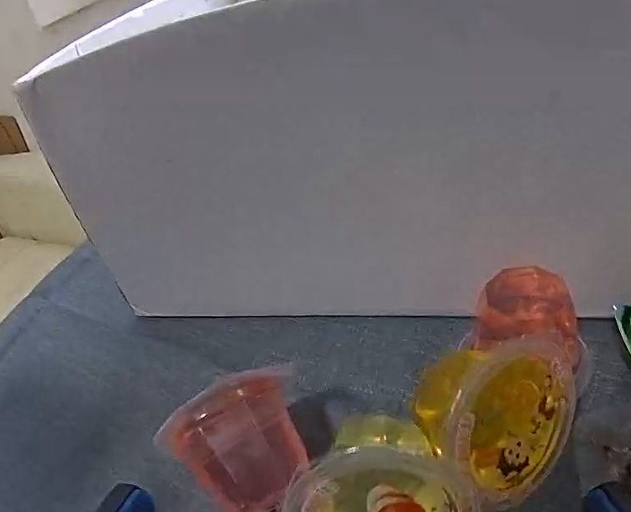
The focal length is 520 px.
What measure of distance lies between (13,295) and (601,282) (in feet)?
3.017

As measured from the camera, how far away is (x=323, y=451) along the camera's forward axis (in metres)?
0.152

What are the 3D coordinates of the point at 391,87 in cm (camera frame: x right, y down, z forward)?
(1.9, -4.6, 13.4)

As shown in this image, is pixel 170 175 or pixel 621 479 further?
pixel 170 175

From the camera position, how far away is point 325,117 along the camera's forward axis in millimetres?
145

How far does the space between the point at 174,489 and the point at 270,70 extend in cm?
13.3

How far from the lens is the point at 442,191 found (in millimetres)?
151

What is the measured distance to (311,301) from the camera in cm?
19.6

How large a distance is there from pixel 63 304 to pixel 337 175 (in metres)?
0.183

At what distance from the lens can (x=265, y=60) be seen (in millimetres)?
137

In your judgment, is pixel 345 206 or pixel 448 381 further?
pixel 345 206

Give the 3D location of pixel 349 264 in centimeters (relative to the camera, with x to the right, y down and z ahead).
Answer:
(1.2, 0.3, 17.9)

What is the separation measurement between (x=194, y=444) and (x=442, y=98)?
0.374 ft

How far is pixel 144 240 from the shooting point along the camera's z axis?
0.195 m

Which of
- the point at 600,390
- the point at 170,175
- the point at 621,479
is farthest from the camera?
the point at 170,175

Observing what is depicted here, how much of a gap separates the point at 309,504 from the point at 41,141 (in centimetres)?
15.7

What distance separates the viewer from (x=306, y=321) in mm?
201

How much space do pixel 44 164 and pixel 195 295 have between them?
0.829m

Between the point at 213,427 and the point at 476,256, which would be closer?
the point at 213,427

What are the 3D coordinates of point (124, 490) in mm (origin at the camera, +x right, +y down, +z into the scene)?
(-42, 49, 98)

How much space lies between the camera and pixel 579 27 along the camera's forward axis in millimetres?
109

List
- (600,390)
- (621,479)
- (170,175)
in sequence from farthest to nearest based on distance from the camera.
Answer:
(170,175)
(600,390)
(621,479)

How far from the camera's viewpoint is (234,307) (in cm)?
20.9
